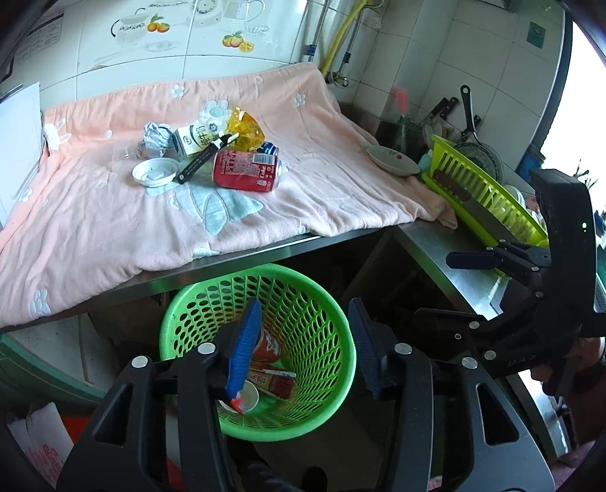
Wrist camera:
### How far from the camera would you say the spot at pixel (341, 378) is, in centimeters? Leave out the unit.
27.7

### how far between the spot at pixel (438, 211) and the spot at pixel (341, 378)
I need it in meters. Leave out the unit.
0.459

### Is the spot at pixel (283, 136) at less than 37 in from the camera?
yes

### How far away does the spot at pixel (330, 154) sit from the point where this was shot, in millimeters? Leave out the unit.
608

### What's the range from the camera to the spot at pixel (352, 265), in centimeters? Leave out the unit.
81.8

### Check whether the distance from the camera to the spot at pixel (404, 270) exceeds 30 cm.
yes

